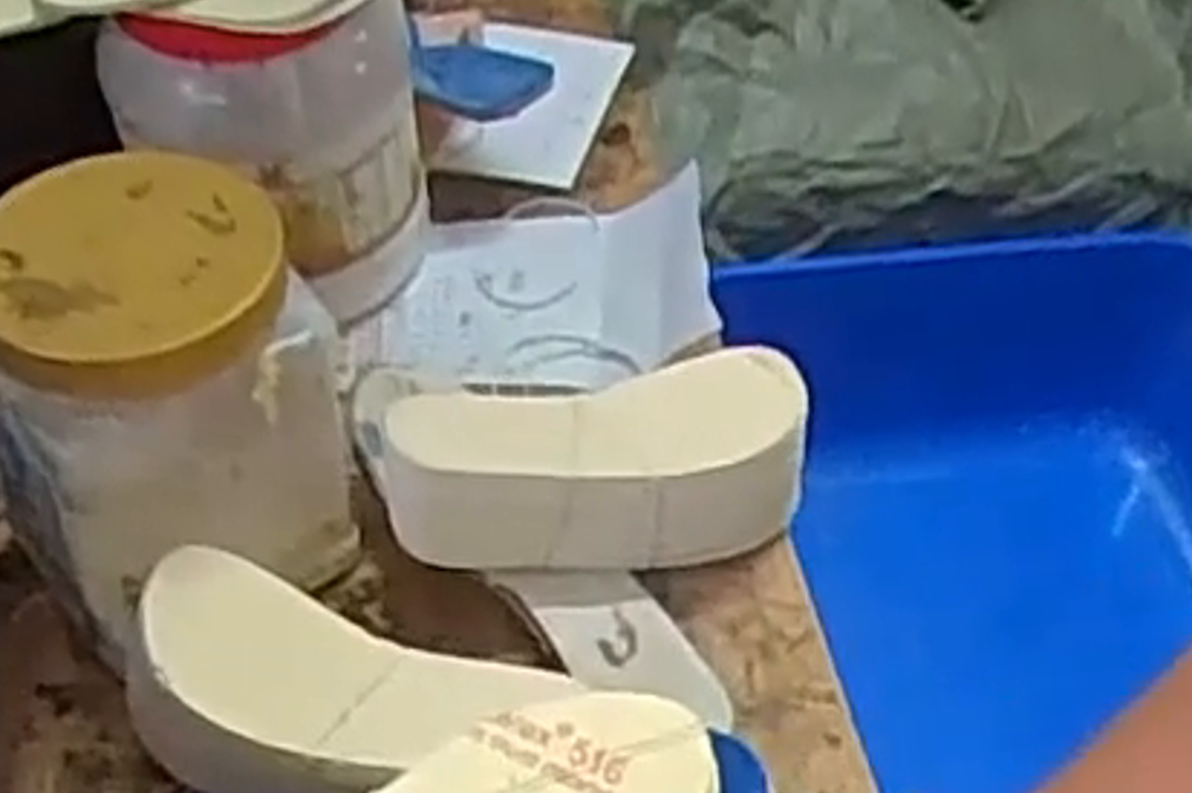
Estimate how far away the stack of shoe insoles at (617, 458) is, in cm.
74.3
